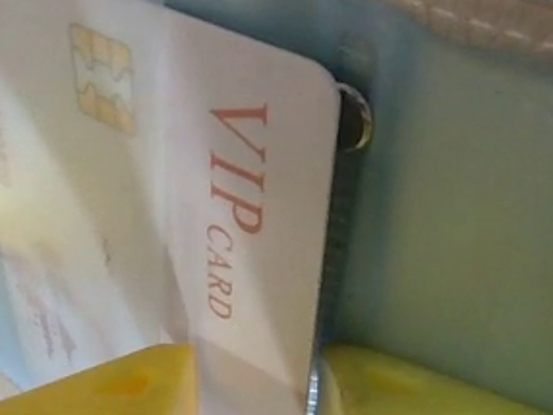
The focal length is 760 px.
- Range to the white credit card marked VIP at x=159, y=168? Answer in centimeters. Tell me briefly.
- Its depth is about 8.9 cm.
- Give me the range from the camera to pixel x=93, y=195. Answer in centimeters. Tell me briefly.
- Somewhere near 9.9 cm.
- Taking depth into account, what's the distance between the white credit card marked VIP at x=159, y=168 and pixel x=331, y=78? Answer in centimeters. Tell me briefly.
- The distance is about 2.9 cm.
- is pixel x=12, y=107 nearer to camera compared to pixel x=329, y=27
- no
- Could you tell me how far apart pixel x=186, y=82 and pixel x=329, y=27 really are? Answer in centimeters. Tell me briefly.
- That's roughly 1.8 cm.
